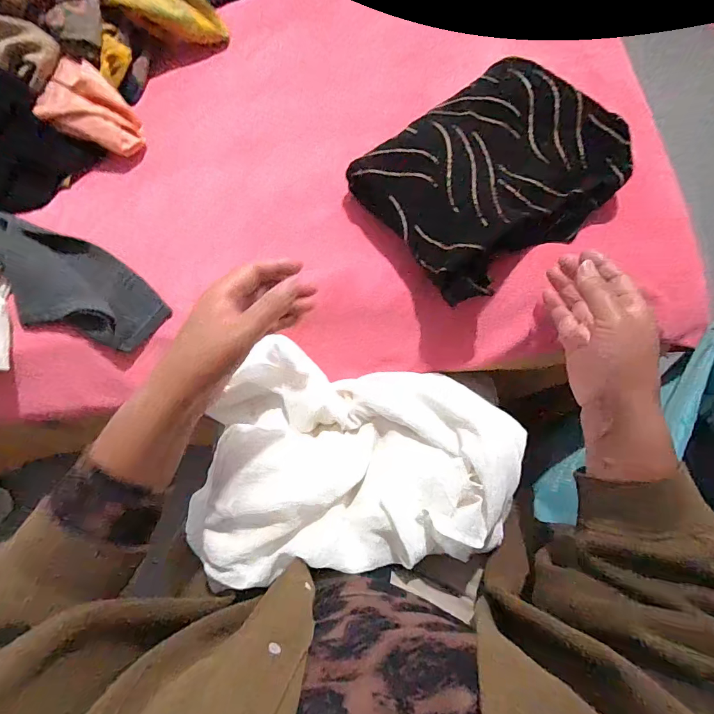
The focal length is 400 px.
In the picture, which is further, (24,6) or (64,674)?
(24,6)

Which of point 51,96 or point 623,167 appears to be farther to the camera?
point 51,96

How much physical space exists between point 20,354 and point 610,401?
589 mm

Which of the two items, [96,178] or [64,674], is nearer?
[64,674]

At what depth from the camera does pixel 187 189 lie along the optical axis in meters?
0.506

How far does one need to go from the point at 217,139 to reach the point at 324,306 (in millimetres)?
290

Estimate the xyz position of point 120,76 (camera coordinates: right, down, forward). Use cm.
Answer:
(-31.1, -36.9, 52.7)

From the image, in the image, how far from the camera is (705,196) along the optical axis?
1628 millimetres

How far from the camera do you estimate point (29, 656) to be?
0.245 m

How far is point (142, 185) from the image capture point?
50.8 centimetres

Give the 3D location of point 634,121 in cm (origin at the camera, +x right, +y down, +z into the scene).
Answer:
(35.9, -30.5, 51.9)

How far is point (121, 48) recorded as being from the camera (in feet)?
1.699

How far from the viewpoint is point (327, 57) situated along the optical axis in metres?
0.577

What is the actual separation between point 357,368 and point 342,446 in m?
0.091

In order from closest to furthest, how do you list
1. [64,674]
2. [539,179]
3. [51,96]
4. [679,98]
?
[64,674] → [539,179] → [51,96] → [679,98]

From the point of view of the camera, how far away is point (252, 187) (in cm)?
51.2

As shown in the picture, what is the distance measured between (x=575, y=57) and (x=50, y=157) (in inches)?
28.41

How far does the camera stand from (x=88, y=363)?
46.2cm

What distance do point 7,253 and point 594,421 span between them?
0.623m

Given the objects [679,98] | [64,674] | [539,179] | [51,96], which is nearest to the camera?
[64,674]

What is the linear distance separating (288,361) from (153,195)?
277 mm

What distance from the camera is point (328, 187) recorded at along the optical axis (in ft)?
1.644

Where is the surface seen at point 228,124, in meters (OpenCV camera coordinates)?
(-0.175, -0.317, 0.546)
